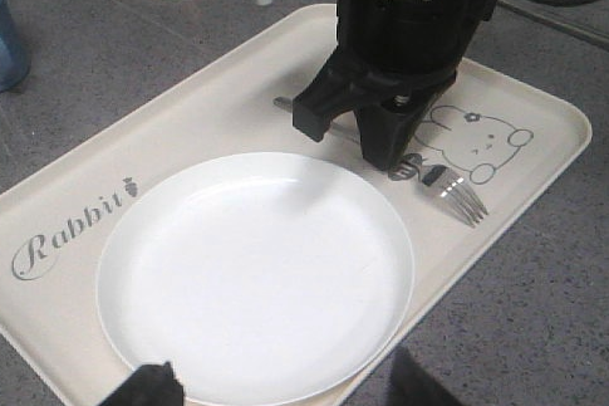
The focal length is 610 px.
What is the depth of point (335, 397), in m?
0.318
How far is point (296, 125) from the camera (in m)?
0.338
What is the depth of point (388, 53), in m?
0.331
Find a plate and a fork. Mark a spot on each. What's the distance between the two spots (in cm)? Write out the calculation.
Plate: at (259, 273), depth ≈ 37.3 cm
Fork: at (442, 182), depth ≈ 40.3 cm
Gap in the image plane ≈ 13.2 cm
Depth gap = 40.3 - 37.3 = 3.0 cm
Distance = √(gap in the image plane² + depth gap²) = √(13.2² + 3.0²) = 13.5 cm
